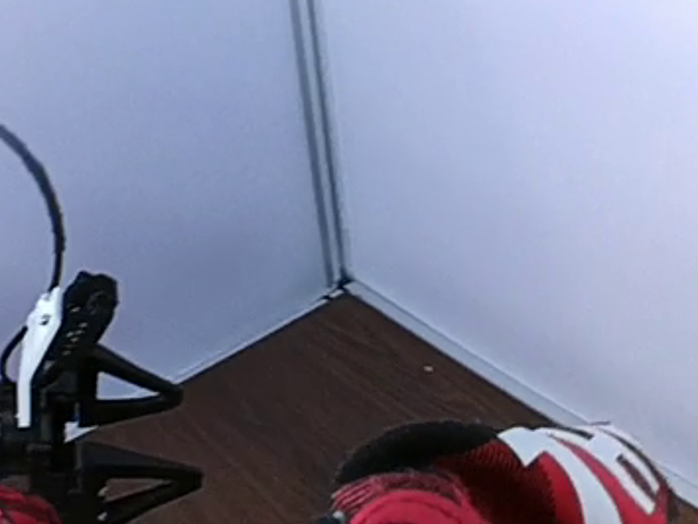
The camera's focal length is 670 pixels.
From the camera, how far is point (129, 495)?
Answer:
Point (129, 495) sits about 364 mm away.
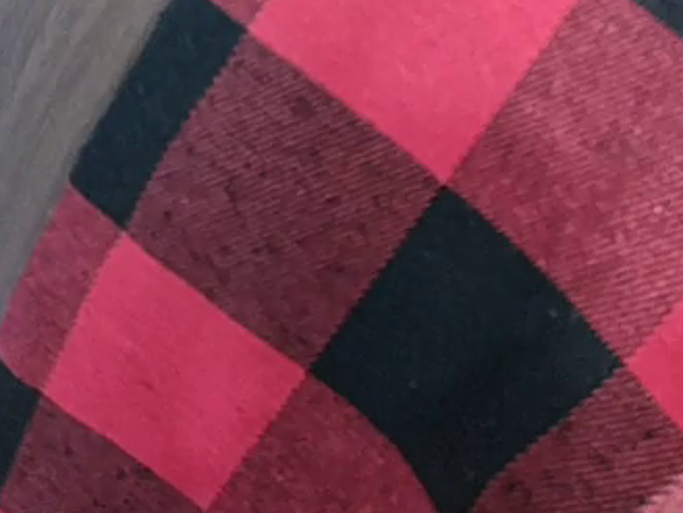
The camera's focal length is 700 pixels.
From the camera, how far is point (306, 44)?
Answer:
Point (306, 44) sits about 106 mm away.
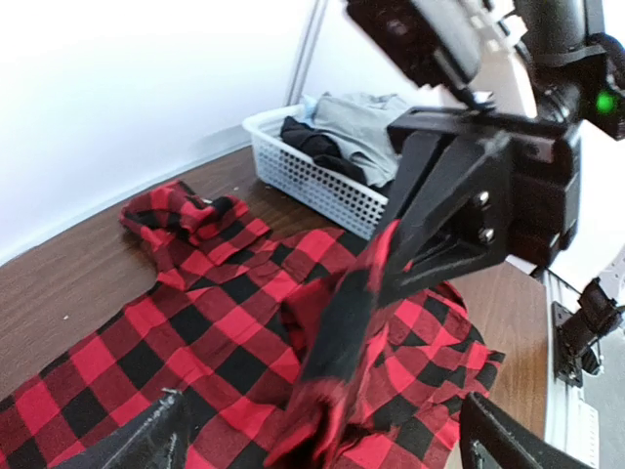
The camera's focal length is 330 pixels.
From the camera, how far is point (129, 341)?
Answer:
Point (129, 341) sits about 289 mm away.
